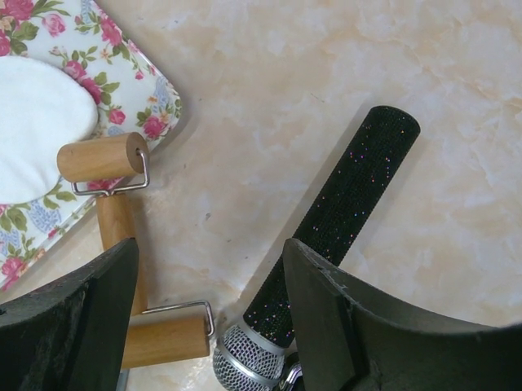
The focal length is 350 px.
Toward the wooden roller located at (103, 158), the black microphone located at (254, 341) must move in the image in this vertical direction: up.
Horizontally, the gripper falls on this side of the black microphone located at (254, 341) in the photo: left
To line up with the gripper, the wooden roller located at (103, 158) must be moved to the right in this image.
